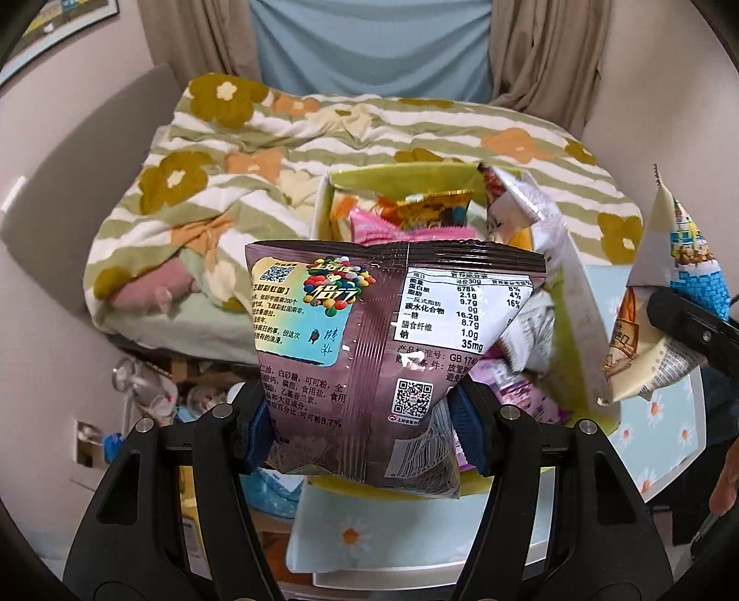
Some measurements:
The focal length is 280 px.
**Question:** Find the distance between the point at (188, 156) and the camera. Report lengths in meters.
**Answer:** 0.718 meters

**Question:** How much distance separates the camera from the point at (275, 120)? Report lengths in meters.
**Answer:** 0.801 meters

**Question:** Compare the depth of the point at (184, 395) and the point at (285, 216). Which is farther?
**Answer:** The point at (184, 395)

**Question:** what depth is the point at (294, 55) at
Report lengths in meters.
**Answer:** 1.026 meters

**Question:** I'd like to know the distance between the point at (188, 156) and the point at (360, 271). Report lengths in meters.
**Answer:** 0.946 meters

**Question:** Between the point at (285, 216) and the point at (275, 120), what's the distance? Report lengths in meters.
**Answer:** 0.457 meters

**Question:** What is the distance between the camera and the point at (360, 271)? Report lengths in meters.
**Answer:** 0.089 meters

